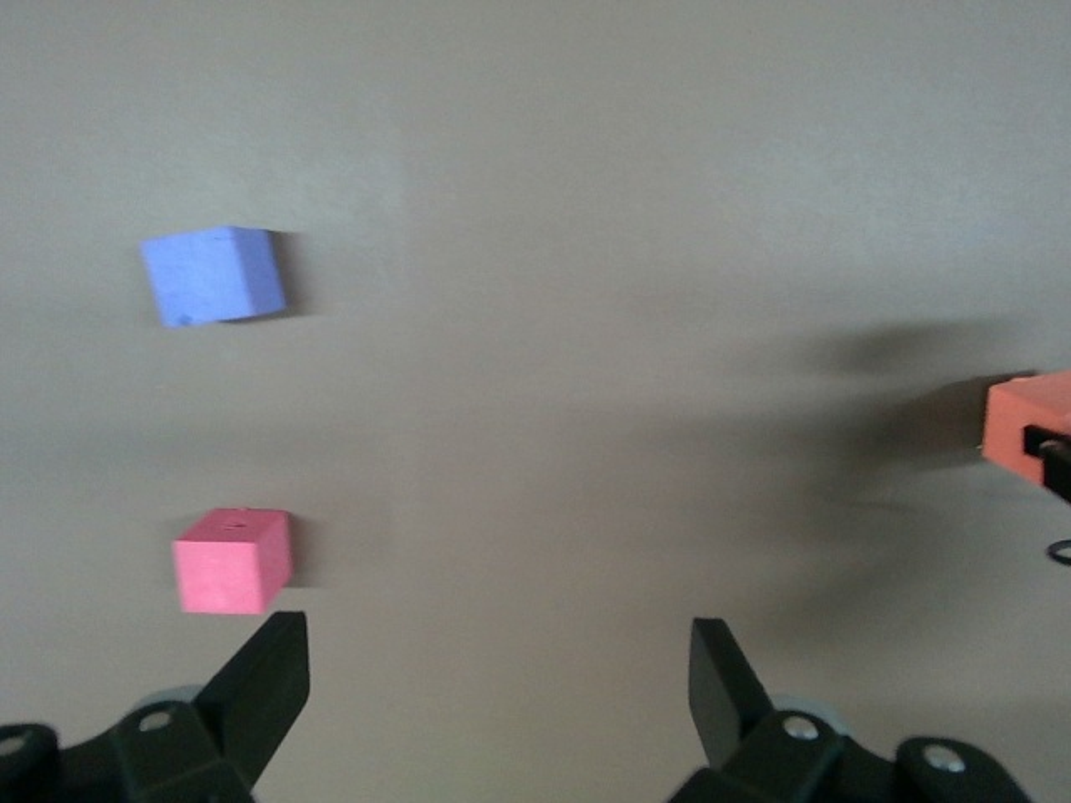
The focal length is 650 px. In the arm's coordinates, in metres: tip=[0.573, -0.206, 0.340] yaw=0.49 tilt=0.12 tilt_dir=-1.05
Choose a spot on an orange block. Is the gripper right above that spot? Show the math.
Orange block: pixel (1035, 400)
Where the gripper would land: (525, 398)
Error right in the image ≈ 0.349 m
Error up in the image ≈ 0.003 m
Image right, in the arm's axes = (cos(yaw), sin(yaw)) = (cos(0.49), sin(0.49)) = (0.882, 0.471)
Image up, in the arm's axes = (-sin(yaw), cos(yaw)) = (-0.471, 0.882)
Move = error right × image right + error up × image up = 0.349 × (0.882, 0.471) + 0.003 × (-0.471, 0.882) = (0.306, 0.167) m
Goal = tip + move = (0.573, -0.206) + (0.306, 0.167) = (0.879, -0.039) m
Length of the move = √(0.306² + 0.167²) = 0.349 m
Lined up (within 0.02 m)? 0.349 ≥ 0.02, so no
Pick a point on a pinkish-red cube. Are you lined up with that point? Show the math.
Pinkish-red cube: pixel (231, 559)
Where the gripper would land: (525, 398)
Error right in the image ≈ -0.218 m
Error up in the image ≈ -0.106 m
Image right, in the arm's axes = (cos(yaw), sin(yaw)) = (cos(0.49), sin(0.49)) = (0.882, 0.471)
Image up, in the arm's axes = (-sin(yaw), cos(yaw)) = (-0.471, 0.882)
Move = error right × image right + error up × image up = -0.218 × (0.882, 0.471) + (-0.106) × (-0.471, 0.882) = (-0.142, -0.196) m
Goal = tip + move = (0.573, -0.206) + (-0.142, -0.196) = (0.431, -0.402) m
Length of the move = √((-0.142)² + (-0.196)²) = 0.242 m
Lined up (within 0.02 m)? 0.242 ≥ 0.02, so no
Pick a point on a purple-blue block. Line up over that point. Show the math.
Purple-blue block: pixel (213, 275)
Where the gripper would land: (525, 398)
Error right in the image ≈ -0.202 m
Error up in the image ≈ 0.099 m
Image right, in the arm's axes = (cos(yaw), sin(yaw)) = (cos(0.49), sin(0.49)) = (0.882, 0.471)
Image up, in the arm's axes = (-sin(yaw), cos(yaw)) = (-0.471, 0.882)
Move = error right × image right + error up × image up = -0.202 × (0.882, 0.471) + 0.099 × (-0.471, 0.882) = (-0.225, -0.008) m
Goal = tip + move = (0.573, -0.206) + (-0.225, -0.008) = (0.348, -0.214) m
Length of the move = √((-0.225)² + (-0.008)²) = 0.225 m
Already lined up (within 0.02 m)? 0.225 ≥ 0.02, so no
